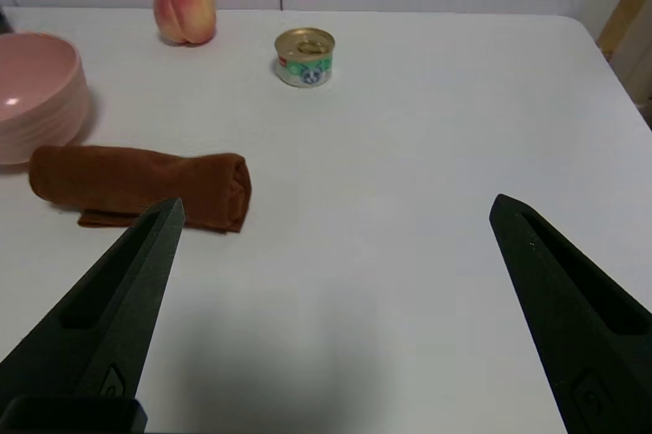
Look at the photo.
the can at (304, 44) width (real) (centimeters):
6
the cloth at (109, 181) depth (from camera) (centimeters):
31
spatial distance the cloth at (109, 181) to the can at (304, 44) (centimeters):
27
